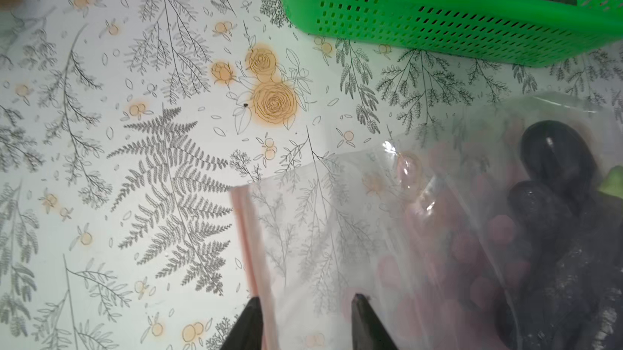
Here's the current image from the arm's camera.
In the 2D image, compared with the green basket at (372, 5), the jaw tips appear lower.
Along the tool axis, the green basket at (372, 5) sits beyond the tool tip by 7 inches.
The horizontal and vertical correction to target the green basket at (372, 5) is 2 inches to the right and 4 inches up.
